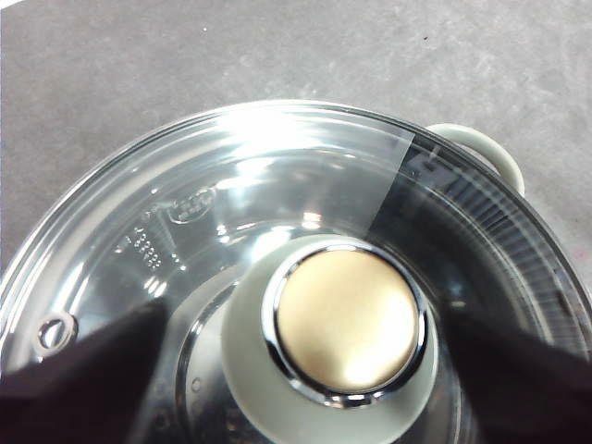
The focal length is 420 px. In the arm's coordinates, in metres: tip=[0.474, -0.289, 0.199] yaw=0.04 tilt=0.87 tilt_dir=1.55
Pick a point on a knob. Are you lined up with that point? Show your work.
Knob: at (338, 338)
Going straight down, the gripper lands at: (302, 307)
Offset right in the picture ≈ 0.009 m
Offset up in the picture ≈ -0.012 m
Picture right, in the arm's axes = (cos(yaw), sin(yaw)) = (cos(0.04), sin(0.04)) = (0.999, 0.040)
Picture up, in the arm's axes = (-sin(yaw), cos(yaw)) = (-0.040, 0.999)
Move = offset right × picture right + offset up × picture up = 0.009 × (0.999, 0.040) + (-0.012) × (-0.040, 0.999) = (0.009, -0.012) m
Goal = tip + move = (0.474, -0.289) + (0.009, -0.012) = (0.483, -0.301) m
Distance to move = √(0.009² + (-0.012)²) = 0.015 m
Lined up (within 0.02 m)? 0.015 < 0.02, so yes
